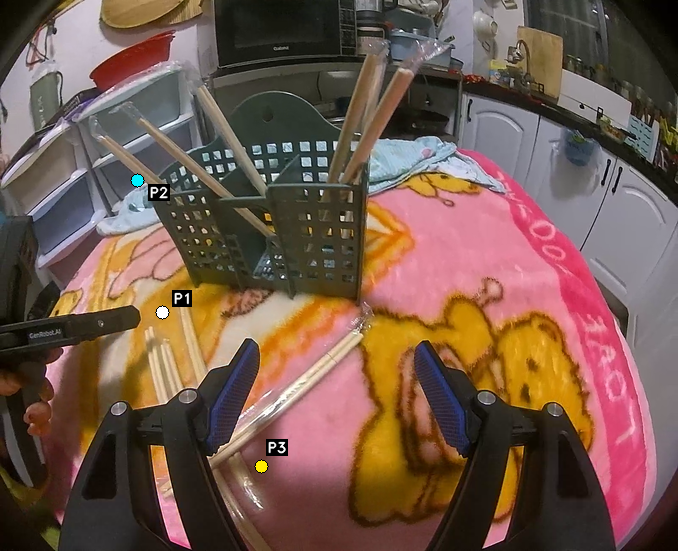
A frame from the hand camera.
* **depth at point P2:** 562mm
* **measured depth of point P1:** 219mm
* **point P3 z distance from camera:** 128mm
